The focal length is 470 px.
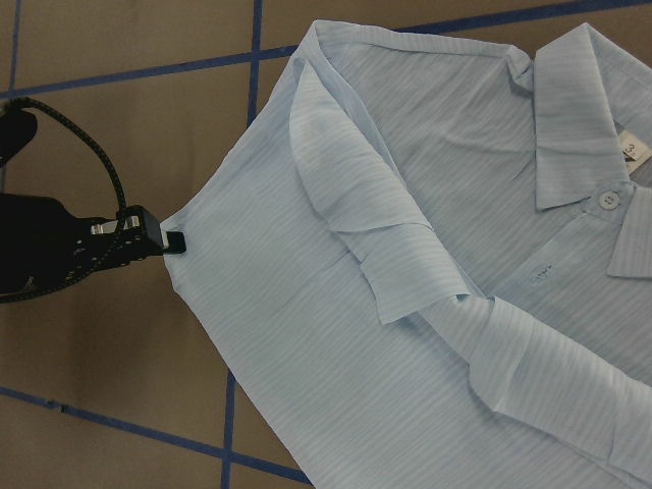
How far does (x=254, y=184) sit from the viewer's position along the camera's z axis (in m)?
0.455

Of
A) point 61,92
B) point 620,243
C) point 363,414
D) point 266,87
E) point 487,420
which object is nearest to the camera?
point 620,243

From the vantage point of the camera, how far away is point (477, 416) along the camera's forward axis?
365 millimetres

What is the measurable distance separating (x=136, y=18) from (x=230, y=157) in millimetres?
218

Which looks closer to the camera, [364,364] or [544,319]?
[544,319]

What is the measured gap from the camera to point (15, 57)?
62.1 cm

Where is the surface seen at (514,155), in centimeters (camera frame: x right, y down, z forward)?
(14.3, -6.7, 36.0)

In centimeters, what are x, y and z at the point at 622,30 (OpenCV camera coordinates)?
(21.3, -15.4, 33.8)

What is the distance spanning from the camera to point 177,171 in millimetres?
496

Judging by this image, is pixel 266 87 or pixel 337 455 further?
pixel 266 87

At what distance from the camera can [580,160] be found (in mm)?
341

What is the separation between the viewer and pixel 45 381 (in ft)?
1.852

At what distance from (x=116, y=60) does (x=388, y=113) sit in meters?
0.341

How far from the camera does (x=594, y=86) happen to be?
341 mm

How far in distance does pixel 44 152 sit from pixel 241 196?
0.306 metres

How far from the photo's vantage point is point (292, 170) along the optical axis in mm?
438

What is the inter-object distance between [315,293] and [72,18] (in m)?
0.469

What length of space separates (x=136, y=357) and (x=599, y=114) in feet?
1.594

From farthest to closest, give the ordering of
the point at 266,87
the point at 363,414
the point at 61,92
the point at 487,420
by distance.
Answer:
the point at 61,92 → the point at 266,87 → the point at 363,414 → the point at 487,420

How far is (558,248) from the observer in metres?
0.347

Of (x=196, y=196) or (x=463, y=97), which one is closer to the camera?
(x=463, y=97)

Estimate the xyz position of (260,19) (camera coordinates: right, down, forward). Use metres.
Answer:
(-0.066, -0.219, 0.462)

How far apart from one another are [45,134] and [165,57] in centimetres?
20.5
